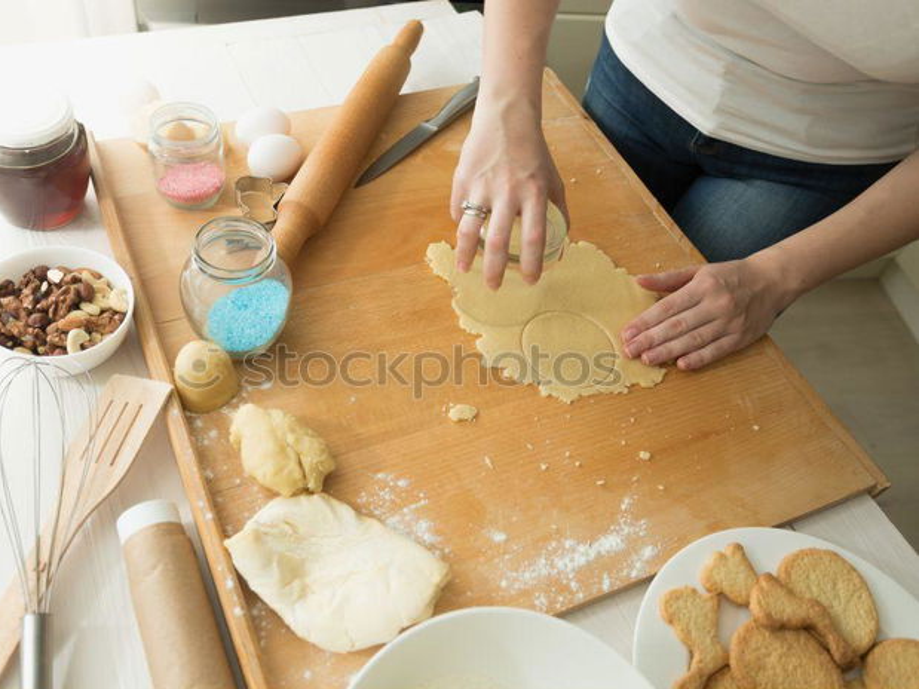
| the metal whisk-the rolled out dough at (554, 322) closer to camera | The metal whisk. |
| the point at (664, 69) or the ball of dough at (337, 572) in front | The ball of dough at (337, 572). |
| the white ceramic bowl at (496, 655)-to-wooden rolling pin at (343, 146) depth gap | 28 centimetres. |
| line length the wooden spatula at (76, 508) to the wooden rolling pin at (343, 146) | 36 centimetres. |
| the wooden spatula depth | 70 centimetres. |
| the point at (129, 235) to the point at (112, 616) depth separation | 18 centimetres. |
